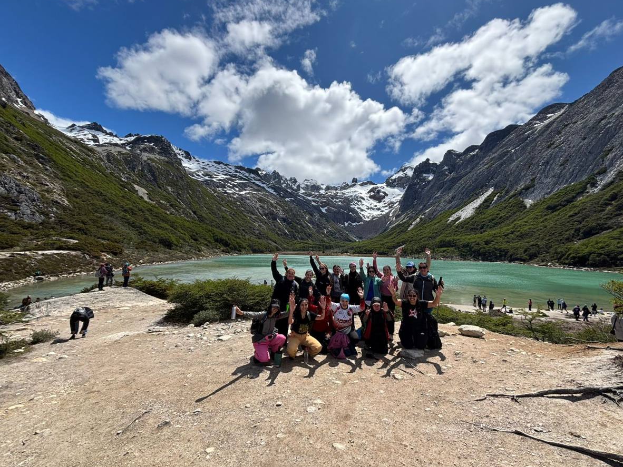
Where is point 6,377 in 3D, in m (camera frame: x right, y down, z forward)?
(-8.08, 3.86, 7.30)

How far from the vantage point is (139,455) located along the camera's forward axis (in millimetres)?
4293

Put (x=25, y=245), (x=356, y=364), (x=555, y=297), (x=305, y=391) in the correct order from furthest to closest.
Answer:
(x=25, y=245)
(x=555, y=297)
(x=356, y=364)
(x=305, y=391)

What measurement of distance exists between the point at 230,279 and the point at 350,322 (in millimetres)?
10109

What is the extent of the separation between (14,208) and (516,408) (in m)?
83.0

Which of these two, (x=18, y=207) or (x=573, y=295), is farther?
(x=18, y=207)

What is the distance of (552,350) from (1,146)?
112394 mm

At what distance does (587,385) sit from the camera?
18.8ft

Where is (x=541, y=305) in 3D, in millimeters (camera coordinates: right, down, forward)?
(29539, 9326, 32928)

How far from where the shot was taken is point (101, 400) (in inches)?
242

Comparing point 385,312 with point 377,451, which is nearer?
point 377,451

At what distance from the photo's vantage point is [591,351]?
25.5ft

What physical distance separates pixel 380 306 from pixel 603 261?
302ft

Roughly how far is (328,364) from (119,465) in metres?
5.05

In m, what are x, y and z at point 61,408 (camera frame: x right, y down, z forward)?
(-5.31, 3.76, 5.80)

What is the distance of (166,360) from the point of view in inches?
337

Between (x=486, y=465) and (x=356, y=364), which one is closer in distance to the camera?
(x=486, y=465)

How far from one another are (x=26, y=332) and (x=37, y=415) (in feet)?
32.1

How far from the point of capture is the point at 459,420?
5.04m

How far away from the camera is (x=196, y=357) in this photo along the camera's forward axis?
28.9 ft

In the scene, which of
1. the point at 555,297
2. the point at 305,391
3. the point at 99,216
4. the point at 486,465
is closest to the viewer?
the point at 486,465

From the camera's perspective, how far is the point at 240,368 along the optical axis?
7.69m

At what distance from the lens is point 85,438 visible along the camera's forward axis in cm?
479
